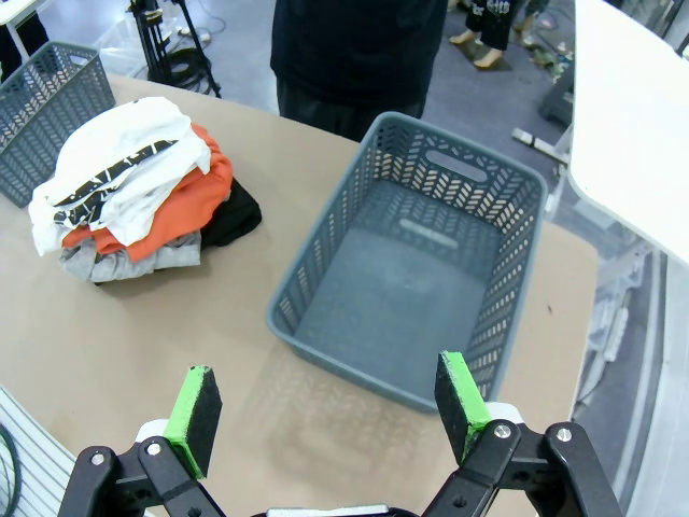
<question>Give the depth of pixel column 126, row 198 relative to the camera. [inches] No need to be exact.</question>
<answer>14</answer>
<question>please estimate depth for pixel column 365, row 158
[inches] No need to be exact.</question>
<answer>18</answer>
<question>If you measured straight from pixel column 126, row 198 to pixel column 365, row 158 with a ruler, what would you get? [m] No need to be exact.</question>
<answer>0.27</answer>
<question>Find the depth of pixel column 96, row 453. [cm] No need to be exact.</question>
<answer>8</answer>
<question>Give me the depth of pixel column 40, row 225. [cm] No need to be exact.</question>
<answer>34</answer>
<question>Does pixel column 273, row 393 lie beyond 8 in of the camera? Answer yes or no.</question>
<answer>yes</answer>
